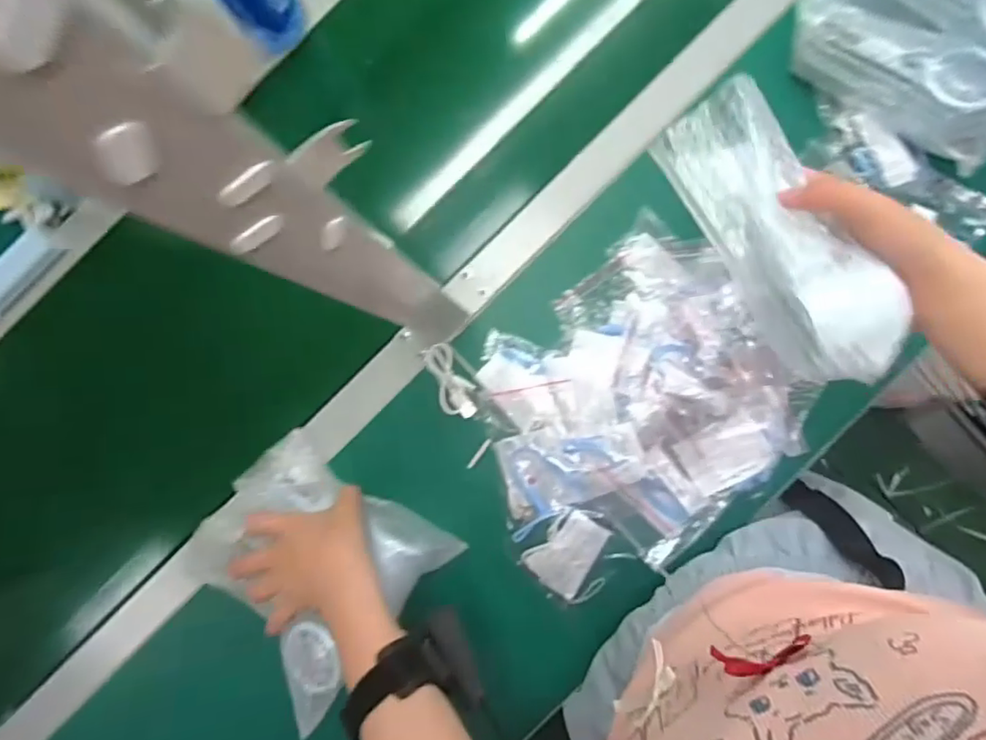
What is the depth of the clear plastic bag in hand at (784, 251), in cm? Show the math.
Opposite edges: (685, 114), (881, 378)
True size ≈ 20.0 cm
Apparent size = √((881 - 685)² + (378 - 114)²) = 329 px
Focal length ≈ 580 px
Depth = focal length · true size / apparent size = 580 · 20.0 / 329 = 35.3 cm
